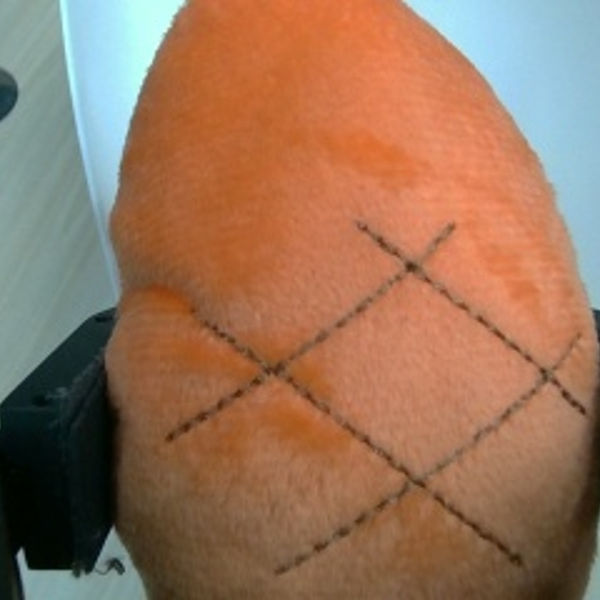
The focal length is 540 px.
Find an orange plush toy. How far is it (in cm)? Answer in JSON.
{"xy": [356, 368], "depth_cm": 6.2}
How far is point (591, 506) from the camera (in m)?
0.072
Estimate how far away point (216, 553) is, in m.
0.064
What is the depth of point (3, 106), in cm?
33.5
